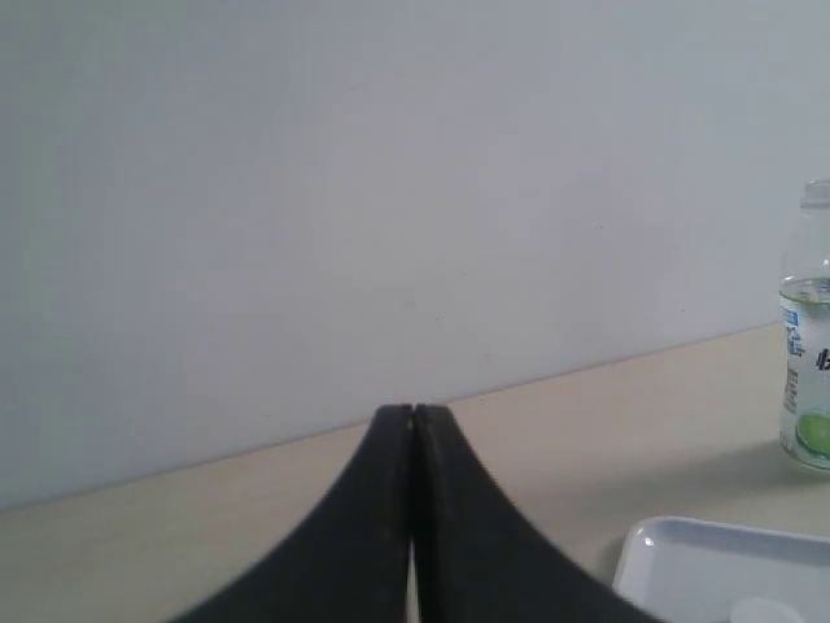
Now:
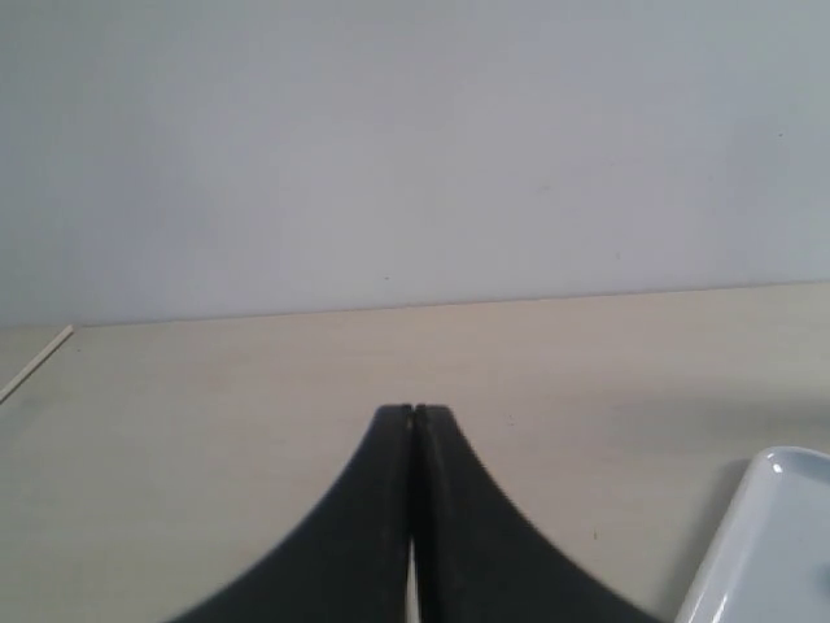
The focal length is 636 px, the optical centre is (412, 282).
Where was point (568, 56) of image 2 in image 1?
[407, 186]
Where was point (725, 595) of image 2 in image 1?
out of view
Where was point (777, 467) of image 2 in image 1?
[648, 541]
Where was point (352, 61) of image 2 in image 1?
[205, 212]
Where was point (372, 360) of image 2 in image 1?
[261, 504]
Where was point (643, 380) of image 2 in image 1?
[525, 475]
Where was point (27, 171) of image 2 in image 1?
out of view
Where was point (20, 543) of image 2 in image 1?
out of view
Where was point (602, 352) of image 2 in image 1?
[486, 452]
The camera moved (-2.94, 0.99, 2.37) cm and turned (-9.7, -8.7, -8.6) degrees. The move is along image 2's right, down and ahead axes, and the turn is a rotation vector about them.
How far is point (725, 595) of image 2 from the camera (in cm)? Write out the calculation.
Match in image 1: out of view, so can't triangulate
Estimated depth: about 34.4 cm
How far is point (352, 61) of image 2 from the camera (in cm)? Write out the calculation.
Match in image 1: (205, 212)
Lens distortion: small
With the camera's turn undone = (205, 212) rotated by (9.7, 8.7, 8.6) degrees = (323, 81)
Parallax in x = 323 - 352 = -29 px
Pixels from centre = 323 - 412 = -89 px
Depth = (focal length * move right - pixels from centre * move ahead) / parallax = (636 * (-2.94) - (-89) * 2.37) / (-29) = (-1869.84 - (-210.93)) / (-29) = -1658.91 / (-29) = 57.2 cm
